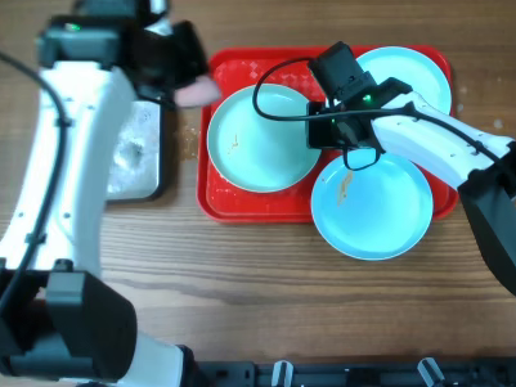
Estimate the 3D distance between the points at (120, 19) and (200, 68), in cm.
17.2
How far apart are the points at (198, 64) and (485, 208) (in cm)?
37.3
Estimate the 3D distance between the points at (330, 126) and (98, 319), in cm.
46.0
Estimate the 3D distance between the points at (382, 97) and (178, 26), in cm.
24.9
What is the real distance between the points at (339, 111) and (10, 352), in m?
0.490
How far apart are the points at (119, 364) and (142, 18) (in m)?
0.334
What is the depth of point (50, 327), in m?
0.449
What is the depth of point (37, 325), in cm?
44.9
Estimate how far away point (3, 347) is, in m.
0.431
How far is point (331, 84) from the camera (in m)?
0.745
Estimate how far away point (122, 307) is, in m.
0.470
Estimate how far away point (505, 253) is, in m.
0.503
